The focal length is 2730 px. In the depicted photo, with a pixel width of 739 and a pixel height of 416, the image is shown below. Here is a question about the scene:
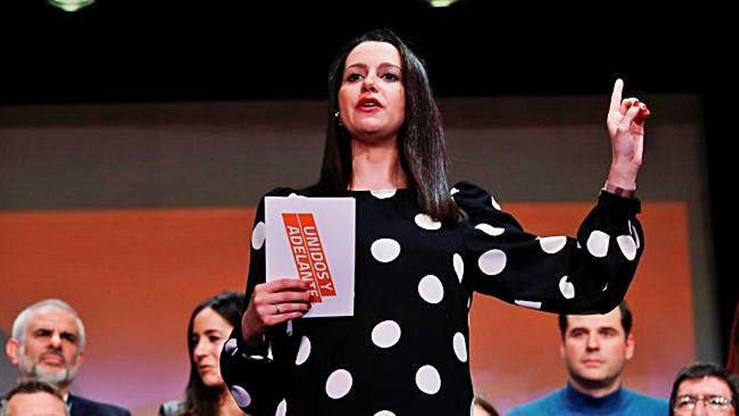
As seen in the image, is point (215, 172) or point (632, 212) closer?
point (632, 212)

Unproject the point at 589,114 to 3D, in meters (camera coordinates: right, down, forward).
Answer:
(0.90, -0.38, 11.13)

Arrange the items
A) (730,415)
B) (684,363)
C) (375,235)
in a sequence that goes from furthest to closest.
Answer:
1. (684,363)
2. (730,415)
3. (375,235)

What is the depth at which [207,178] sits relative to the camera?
1125 cm

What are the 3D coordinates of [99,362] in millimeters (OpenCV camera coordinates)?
(-1080, 618, 10922)

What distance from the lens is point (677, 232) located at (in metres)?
11.1

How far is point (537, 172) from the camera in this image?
36.7 ft

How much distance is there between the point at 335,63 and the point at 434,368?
81cm

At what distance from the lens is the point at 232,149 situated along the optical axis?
11234 millimetres

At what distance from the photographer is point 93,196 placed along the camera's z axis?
11.2 m

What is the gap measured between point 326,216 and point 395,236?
0.22 metres

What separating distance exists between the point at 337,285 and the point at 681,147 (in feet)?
23.1

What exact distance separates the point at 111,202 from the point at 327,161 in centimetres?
659

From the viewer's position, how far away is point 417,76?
4676 millimetres

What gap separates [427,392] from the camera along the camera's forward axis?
13.9 ft

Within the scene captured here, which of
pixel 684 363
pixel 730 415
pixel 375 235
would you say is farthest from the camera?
pixel 684 363

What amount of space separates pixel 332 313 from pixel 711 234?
6897 mm

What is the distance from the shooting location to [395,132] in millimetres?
4660

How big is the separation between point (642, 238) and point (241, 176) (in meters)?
6.83

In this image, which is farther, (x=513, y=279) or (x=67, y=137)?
(x=67, y=137)

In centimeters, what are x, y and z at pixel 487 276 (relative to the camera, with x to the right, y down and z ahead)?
(19, 11, 445)

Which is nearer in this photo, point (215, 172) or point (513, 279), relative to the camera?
point (513, 279)

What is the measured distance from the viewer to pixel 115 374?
10.9 meters
